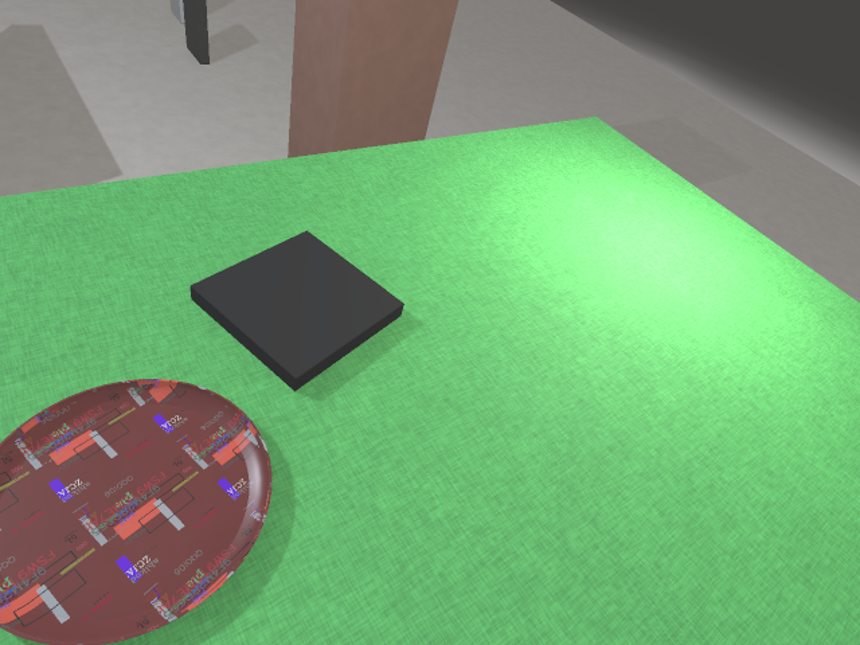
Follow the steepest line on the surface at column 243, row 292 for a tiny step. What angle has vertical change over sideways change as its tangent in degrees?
0°.
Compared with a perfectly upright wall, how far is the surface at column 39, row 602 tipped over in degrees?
89°.
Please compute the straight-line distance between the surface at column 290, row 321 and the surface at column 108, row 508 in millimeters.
214 mm.
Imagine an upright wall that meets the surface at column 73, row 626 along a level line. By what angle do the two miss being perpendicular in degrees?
22°.
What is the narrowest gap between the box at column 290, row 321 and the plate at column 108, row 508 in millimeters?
52 mm.
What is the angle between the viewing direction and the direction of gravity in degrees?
46°.
